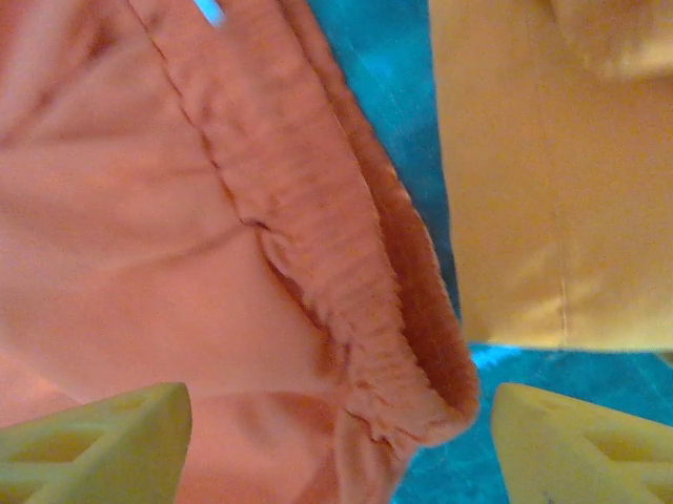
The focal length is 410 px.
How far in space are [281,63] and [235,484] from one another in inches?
6.19

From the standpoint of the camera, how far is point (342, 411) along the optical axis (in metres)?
0.145

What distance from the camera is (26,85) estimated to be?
0.142 m

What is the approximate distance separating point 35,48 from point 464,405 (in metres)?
0.187

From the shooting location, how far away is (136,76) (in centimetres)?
13.8

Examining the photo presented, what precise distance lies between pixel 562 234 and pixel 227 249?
102 mm

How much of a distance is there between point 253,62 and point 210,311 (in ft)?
0.275

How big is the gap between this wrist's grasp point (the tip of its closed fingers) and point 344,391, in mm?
52

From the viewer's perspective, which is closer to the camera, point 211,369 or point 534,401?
point 534,401

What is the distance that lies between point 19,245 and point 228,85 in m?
0.093

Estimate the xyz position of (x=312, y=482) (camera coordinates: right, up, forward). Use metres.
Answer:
(-0.011, -0.088, 0.154)

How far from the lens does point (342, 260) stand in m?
0.131

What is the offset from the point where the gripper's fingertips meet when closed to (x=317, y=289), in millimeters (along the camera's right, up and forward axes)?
(-8, 22, 41)

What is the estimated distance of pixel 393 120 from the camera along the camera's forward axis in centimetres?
13.4

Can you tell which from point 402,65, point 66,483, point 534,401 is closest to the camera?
point 66,483

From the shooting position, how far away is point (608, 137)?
0.264ft

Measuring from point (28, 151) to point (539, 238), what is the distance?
164mm

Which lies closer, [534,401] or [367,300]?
[534,401]

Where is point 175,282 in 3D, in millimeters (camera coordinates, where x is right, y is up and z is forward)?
(-58, -12, 144)

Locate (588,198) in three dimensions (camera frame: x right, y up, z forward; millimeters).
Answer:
(50, 10, 82)

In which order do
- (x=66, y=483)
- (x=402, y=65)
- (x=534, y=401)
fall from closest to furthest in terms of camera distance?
1. (x=66, y=483)
2. (x=534, y=401)
3. (x=402, y=65)

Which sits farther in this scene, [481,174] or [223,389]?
[223,389]

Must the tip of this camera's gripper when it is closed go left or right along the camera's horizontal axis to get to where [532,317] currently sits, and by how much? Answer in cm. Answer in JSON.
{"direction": "right", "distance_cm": 4.1}

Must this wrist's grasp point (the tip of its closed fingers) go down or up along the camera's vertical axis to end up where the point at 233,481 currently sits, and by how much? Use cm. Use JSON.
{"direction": "down", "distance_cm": 5.7}

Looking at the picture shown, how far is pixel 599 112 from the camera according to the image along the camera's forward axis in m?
0.081

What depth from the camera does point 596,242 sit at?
82 mm

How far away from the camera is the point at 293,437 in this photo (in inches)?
6.00
